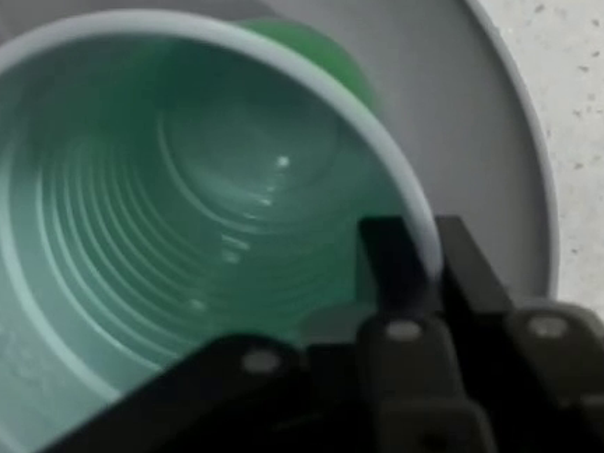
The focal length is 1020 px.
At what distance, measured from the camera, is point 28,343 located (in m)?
0.203

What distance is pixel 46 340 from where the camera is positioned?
207 millimetres

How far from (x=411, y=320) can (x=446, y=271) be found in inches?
1.01

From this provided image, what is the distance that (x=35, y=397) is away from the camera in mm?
201

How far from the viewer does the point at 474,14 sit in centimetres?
27.6

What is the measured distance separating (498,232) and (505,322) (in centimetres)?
17.0

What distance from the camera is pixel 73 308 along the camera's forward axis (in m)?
0.214

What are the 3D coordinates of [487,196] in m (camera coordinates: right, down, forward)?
(0.052, -0.009, 0.296)

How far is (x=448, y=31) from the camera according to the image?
280 mm

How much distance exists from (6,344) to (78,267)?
0.083 ft

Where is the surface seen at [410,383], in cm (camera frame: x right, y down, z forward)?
(1.2, 1.7, 11.4)

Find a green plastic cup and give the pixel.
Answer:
(41, 243)

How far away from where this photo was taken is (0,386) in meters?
0.195

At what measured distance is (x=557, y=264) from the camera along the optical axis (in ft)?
0.968
